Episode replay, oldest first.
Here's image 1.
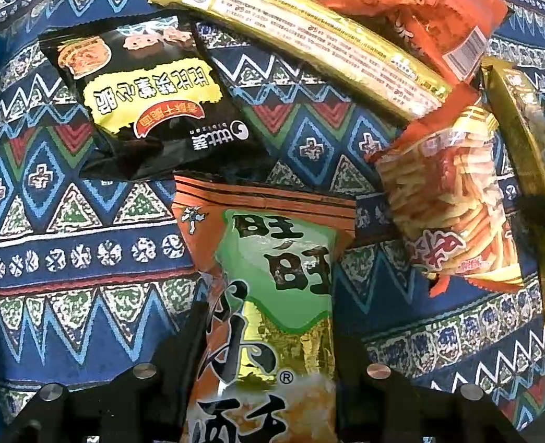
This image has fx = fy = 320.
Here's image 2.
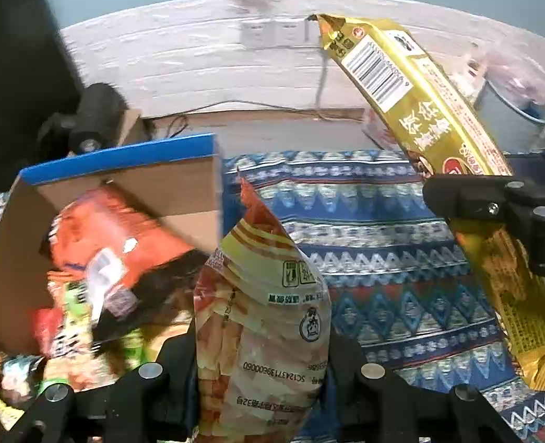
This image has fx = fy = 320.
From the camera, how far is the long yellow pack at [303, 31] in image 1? ~5.6 in
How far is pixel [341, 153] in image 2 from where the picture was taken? ~14.5 in
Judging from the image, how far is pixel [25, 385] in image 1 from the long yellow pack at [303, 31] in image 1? ~9.2 in
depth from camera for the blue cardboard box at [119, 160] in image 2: ~10.5 in
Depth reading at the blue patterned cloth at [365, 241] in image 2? ~12.9 in
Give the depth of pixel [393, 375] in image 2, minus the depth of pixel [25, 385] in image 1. -1.5 in
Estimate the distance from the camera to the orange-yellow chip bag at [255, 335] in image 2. ~3.1 in
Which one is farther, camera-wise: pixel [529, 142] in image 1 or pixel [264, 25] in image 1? pixel [529, 142] in image 1
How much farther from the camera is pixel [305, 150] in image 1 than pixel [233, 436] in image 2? 3.9 in
